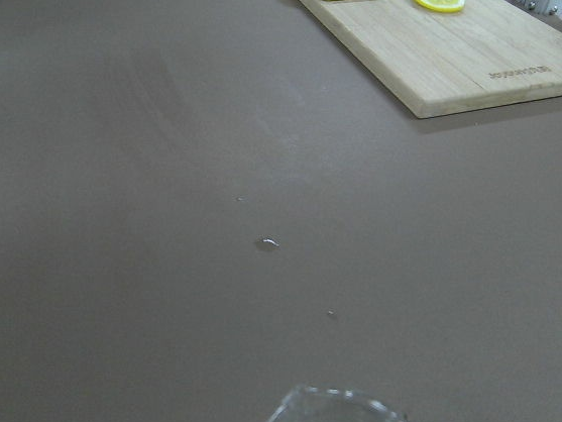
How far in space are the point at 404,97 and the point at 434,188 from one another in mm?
110

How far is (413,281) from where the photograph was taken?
0.263 m

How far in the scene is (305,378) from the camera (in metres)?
0.217

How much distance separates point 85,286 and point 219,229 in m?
0.080

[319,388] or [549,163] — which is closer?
[319,388]

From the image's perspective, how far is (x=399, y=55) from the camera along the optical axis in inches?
17.12

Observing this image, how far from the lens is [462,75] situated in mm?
414

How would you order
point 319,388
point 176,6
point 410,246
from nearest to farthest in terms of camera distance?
point 319,388 → point 410,246 → point 176,6

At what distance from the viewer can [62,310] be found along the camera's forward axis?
23.5cm

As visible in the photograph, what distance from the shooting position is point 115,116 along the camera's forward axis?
0.361 meters

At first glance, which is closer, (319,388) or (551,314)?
(319,388)

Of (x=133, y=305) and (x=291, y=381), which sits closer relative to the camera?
(x=291, y=381)

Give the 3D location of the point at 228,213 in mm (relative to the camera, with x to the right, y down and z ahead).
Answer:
(-33, 2, 292)

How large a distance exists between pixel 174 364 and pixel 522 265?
0.679 feet

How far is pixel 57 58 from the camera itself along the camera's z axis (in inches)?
16.58

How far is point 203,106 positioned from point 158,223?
0.441ft

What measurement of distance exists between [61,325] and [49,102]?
21.1cm

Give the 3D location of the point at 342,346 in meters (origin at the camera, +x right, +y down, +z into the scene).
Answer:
(0.030, 0.067, 0.230)

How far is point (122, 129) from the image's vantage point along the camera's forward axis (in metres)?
0.349

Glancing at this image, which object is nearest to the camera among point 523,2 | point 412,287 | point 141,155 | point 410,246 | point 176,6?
point 412,287

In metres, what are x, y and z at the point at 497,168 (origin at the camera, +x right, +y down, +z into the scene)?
(0.162, -0.032, 0.346)

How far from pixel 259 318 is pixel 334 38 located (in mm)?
352

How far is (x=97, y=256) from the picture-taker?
26.1 centimetres
